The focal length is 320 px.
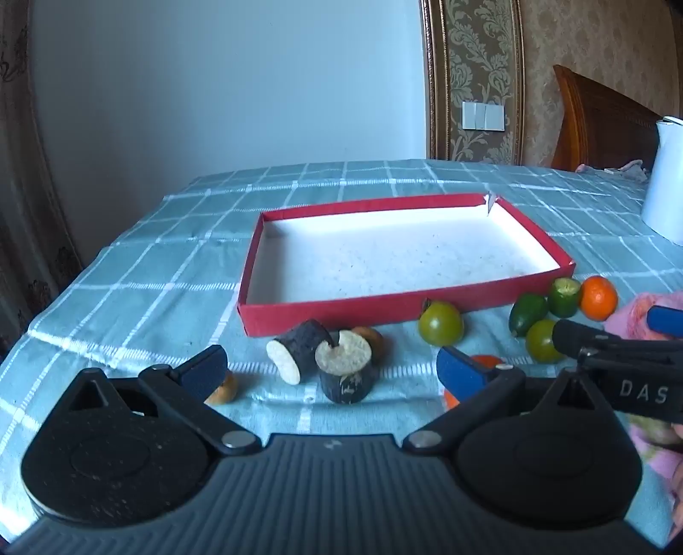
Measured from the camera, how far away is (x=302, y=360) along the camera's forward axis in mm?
191

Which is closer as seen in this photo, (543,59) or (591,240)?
(591,240)

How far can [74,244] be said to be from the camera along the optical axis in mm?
816

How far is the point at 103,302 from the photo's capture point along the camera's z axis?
29.6 centimetres

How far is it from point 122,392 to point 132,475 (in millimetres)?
47

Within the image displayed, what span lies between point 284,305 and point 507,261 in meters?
0.240

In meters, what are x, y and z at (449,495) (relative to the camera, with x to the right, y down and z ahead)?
(0.021, 0.039, 0.043)

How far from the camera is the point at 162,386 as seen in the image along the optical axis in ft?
0.260

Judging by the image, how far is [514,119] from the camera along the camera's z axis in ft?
2.770

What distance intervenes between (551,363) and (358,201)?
0.281 meters

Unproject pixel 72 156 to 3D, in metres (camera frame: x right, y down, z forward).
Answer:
(-0.802, -0.352, 0.688)

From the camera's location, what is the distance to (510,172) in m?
0.602

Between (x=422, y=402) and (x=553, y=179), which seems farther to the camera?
(x=553, y=179)

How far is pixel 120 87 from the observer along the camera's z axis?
25.23 inches

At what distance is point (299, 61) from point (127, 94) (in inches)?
19.61

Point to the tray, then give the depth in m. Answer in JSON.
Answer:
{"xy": [401, 260], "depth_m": 0.320}

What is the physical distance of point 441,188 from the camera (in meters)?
0.510

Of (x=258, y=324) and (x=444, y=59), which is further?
(x=444, y=59)
